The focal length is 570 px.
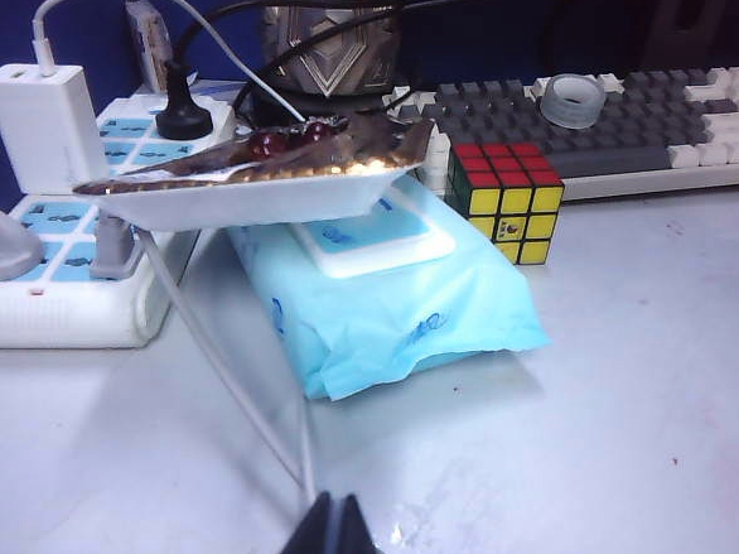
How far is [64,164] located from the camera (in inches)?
13.51

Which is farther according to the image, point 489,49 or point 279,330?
point 489,49

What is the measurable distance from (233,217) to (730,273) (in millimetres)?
300

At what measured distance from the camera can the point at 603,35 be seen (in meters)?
0.569

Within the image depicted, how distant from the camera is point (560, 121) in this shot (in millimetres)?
423

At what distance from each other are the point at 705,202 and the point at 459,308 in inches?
10.43

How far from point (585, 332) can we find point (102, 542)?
240 millimetres

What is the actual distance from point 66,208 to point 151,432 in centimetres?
16.0

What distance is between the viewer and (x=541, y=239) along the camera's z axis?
0.340m

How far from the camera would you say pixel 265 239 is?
29.2cm

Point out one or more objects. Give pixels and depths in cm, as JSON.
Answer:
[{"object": "wipes packet", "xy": [401, 298], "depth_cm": 25.0}]

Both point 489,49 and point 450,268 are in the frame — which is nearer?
point 450,268

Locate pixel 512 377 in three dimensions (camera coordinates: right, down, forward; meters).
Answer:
(0.070, 0.049, 0.277)

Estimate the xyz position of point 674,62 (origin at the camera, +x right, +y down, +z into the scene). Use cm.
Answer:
(28.6, -20.1, 52.7)

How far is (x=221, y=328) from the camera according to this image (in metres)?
0.304

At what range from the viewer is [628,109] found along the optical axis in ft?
1.415

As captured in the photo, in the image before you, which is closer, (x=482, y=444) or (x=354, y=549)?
(x=354, y=549)

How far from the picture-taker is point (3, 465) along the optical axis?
24.1cm
